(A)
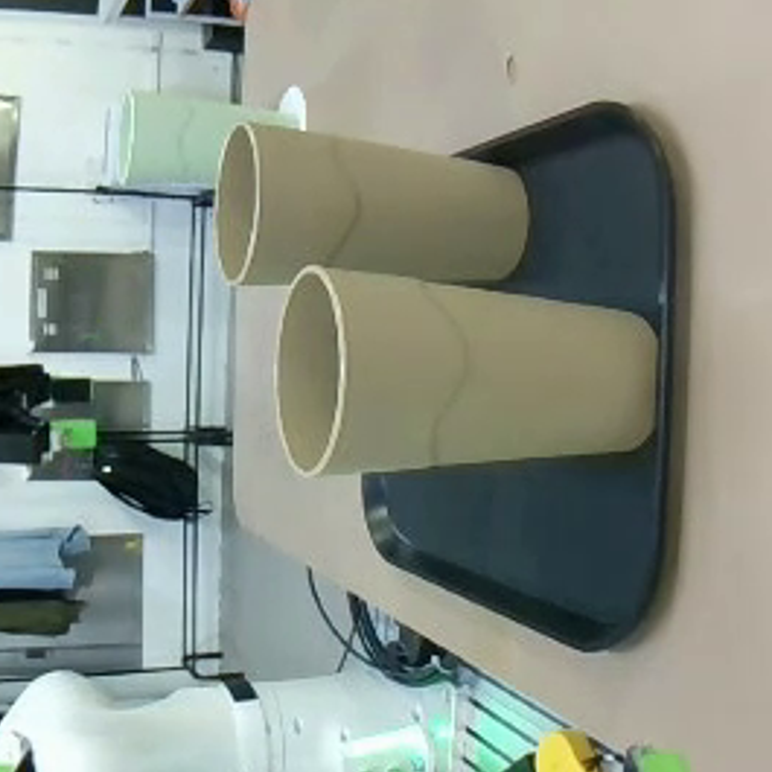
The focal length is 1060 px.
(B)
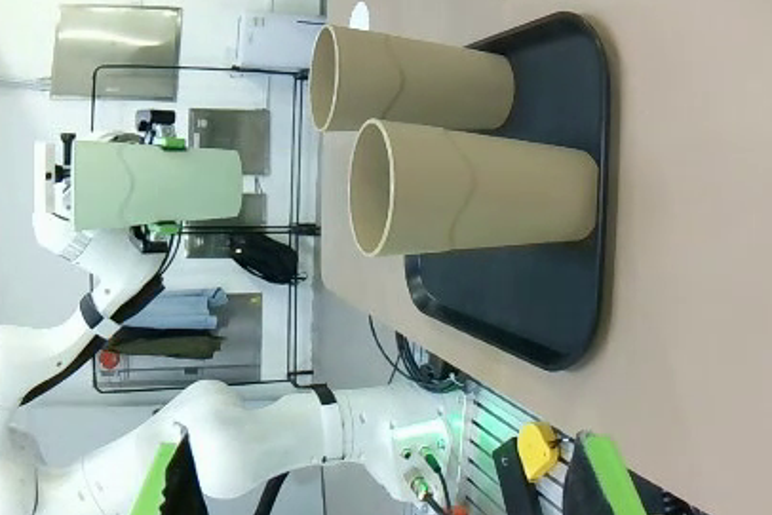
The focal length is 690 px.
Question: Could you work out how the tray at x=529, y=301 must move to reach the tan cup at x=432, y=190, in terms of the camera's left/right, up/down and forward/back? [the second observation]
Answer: left by 91 mm, up by 72 mm, back by 146 mm

